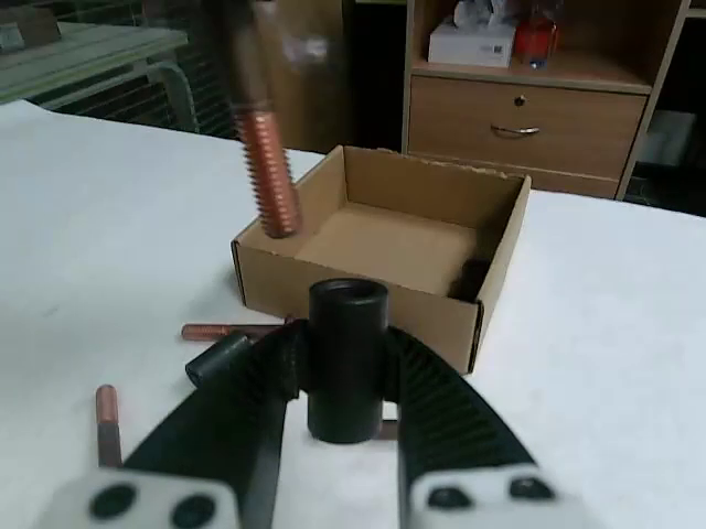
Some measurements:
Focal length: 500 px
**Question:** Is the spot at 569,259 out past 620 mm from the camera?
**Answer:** nope

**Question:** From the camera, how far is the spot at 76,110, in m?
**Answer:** 0.929 m

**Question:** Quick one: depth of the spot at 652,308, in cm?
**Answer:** 31.9 cm

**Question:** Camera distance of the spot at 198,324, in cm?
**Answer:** 30.0 cm

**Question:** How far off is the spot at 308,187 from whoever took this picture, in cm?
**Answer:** 35.9 cm

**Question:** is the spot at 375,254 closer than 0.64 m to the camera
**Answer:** yep

